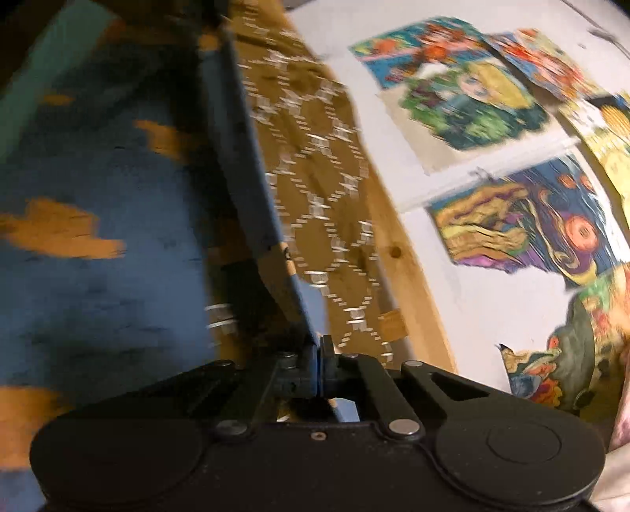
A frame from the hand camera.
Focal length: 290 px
[request] Let me know the depth of pixel (x=507, y=223). [metres]
[reply] 0.448 metres
[request] How far into the scene is pixel (x=363, y=270), counting from the camera, in metres?
[reply] 0.429 metres
[request] distance camera pixel (x=367, y=145)
[metres]
[reply] 0.586 metres
[request] pixel (x=223, y=212) further than 0.44 metres from cam
True or false?
[reply] False
